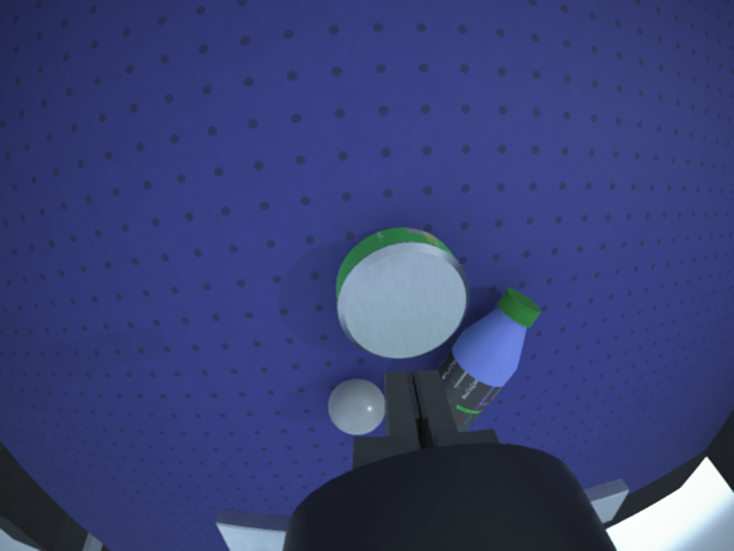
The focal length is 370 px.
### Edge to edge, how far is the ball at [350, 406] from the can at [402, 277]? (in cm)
3.6

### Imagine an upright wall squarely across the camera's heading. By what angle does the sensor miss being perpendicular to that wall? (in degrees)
27

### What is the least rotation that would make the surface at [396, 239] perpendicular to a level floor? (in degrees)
1

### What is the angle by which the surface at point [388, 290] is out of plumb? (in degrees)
90

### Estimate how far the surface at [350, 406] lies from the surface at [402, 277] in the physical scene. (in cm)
10.8

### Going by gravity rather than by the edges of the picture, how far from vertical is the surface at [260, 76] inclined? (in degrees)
90

